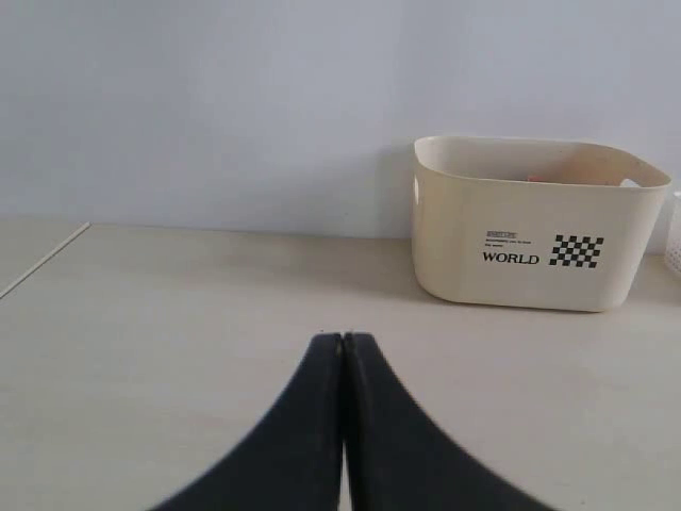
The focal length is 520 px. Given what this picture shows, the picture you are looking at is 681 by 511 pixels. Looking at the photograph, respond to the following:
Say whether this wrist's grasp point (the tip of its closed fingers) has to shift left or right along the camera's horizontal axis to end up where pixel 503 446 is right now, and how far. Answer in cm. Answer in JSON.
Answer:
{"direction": "right", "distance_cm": 12.0}

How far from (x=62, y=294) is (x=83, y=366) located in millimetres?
130

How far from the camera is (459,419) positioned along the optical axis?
41.0 centimetres

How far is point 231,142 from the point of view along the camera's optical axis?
2.163 feet

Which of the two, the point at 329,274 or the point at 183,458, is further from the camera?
the point at 329,274

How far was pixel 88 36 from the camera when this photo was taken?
1.990 feet

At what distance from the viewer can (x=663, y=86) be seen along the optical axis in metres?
0.615

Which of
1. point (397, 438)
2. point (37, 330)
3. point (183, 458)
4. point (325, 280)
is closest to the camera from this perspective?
point (397, 438)

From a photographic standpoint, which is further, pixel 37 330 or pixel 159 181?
pixel 159 181

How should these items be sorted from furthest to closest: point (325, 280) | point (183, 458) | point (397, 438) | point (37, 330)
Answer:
point (325, 280), point (37, 330), point (183, 458), point (397, 438)

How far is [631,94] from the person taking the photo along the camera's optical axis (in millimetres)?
619

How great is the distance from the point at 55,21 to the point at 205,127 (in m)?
0.197

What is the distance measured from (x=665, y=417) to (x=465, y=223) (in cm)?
23.0

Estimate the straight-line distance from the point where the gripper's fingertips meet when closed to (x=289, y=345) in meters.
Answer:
0.374

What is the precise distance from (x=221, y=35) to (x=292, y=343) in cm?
35.8

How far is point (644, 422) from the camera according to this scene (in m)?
0.417

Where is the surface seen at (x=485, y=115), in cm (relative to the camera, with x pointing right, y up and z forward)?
(17.8, 14.2, 63.6)

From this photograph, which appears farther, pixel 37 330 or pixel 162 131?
pixel 162 131

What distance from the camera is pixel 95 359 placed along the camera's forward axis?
45.4 centimetres

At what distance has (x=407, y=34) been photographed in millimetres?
595

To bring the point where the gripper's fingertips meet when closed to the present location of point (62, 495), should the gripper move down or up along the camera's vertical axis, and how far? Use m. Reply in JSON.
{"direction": "down", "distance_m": 0.135}

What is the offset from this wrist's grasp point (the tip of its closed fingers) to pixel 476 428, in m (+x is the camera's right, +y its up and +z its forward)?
(0.104, -0.117, 0.283)

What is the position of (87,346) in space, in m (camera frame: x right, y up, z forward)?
(-0.222, -0.101, 0.468)

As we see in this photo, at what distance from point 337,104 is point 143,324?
0.332 m

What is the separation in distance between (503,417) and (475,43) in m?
0.405

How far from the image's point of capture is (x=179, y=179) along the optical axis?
0.684 meters

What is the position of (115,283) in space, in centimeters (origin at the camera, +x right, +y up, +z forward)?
(-24.0, -5.5, 56.8)
